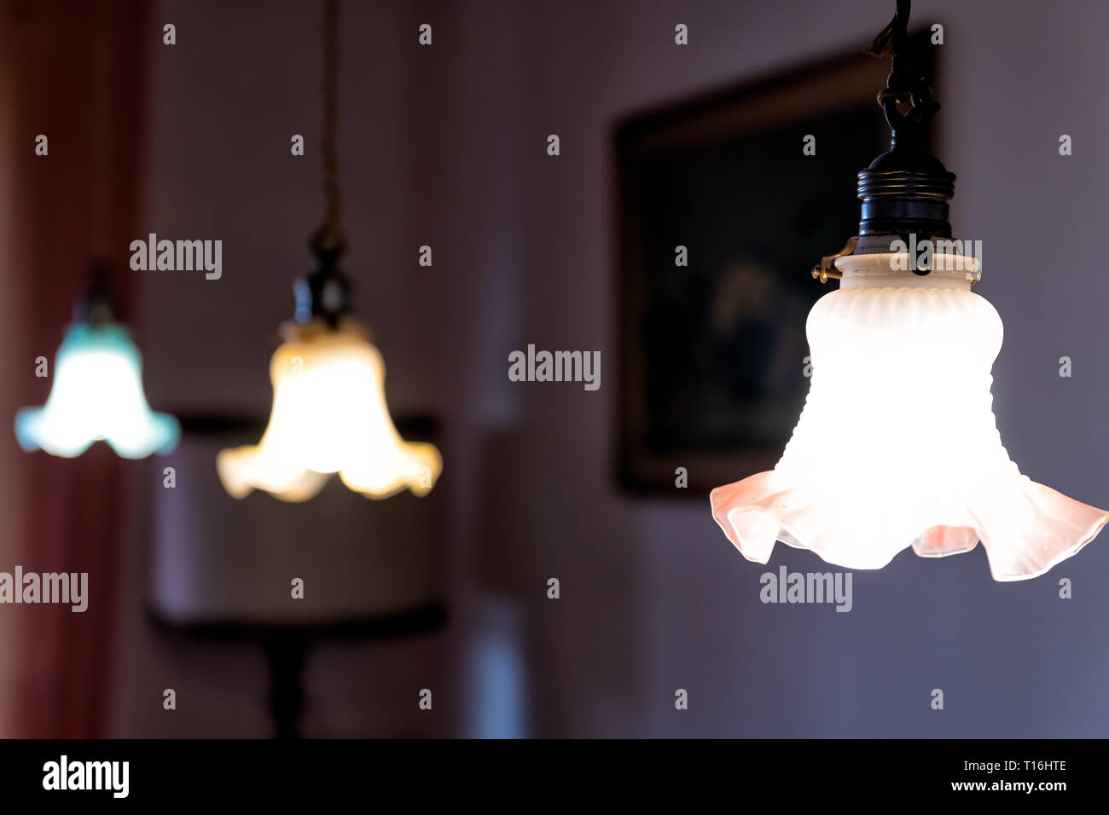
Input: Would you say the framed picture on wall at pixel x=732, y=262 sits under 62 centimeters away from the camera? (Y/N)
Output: N
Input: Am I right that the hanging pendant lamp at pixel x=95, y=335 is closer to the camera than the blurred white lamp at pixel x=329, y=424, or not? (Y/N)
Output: N
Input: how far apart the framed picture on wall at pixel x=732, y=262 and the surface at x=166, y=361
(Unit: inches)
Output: The distance is about 24.2 inches.
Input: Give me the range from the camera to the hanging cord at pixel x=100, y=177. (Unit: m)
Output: Approximately 1.292 meters.
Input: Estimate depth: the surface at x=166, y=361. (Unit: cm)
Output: Close to 128.9 centimeters.
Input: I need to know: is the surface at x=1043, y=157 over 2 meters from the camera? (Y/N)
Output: N
